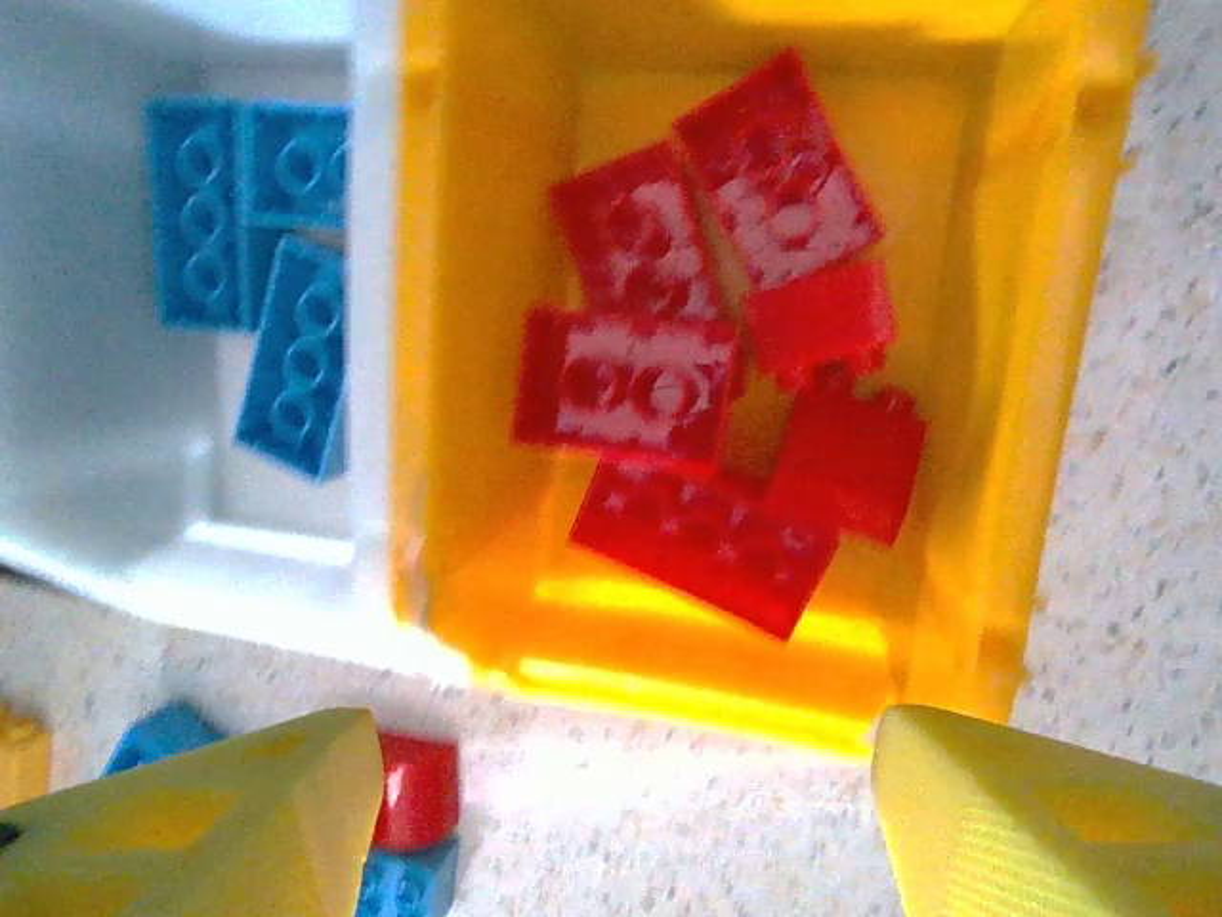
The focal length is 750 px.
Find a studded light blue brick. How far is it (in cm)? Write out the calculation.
Pixel: (291, 421)
Edge pixels: (289, 464), (295, 237)
Apparent span = √((295 - 289)² + (464 - 237)²) = 227 px
Physical span ≈ 6.5 cm
Depth = focal length × physical span / apparent span = 750 × 6.5 / 227 = 21.5 cm
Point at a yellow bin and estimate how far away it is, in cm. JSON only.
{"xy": [982, 109], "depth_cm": 16.3}
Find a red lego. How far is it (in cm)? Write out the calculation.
Pixel: (795, 211)
Edge pixels: (733, 87), (821, 266)
Apparent span = √((821 - 733)² + (266 - 87)²) = 199 px
Physical span ≈ 4.7 cm
Depth = focal length × physical span / apparent span = 750 × 4.7 / 199 = 17.7 cm
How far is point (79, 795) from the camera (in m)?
0.07
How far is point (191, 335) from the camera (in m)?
0.23
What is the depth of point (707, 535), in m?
0.19
